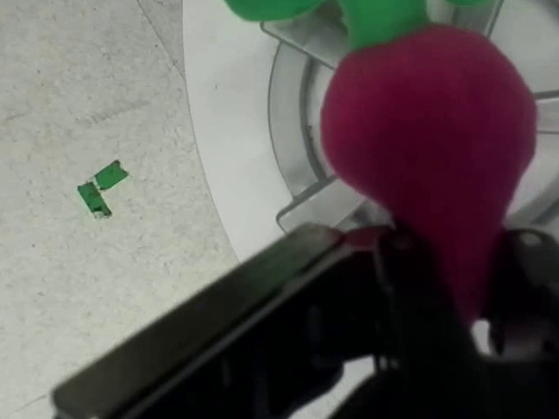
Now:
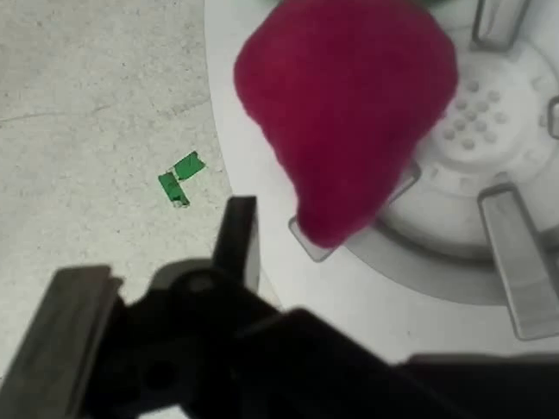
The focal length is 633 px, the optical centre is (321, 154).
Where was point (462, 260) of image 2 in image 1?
hidden
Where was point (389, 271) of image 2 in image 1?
hidden
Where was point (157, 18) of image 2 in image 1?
[75, 24]
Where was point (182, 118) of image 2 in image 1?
[103, 126]
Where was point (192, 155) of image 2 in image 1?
[114, 164]
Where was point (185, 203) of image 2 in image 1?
[107, 214]
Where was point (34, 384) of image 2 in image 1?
on the gripper
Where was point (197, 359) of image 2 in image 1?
on the gripper
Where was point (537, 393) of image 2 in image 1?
on the gripper
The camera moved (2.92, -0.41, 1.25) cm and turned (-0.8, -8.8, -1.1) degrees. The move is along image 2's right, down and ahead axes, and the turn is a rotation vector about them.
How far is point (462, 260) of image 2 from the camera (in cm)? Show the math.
In image 1: hidden, so can't triangulate
Depth ≈ 20.9 cm
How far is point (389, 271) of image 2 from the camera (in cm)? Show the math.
In image 1: hidden, so can't triangulate
Depth ≈ 21.8 cm
